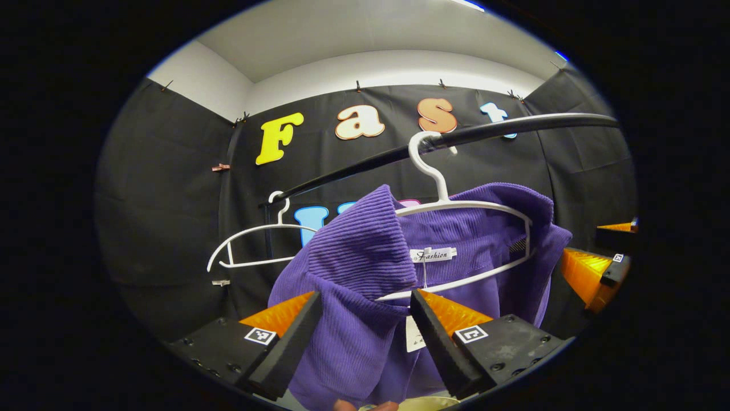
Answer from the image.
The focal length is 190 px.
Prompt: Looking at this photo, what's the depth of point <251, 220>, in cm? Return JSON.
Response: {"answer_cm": 79.9}

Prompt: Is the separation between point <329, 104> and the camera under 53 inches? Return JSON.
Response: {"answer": true}

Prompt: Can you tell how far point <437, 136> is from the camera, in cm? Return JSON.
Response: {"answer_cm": 17.7}

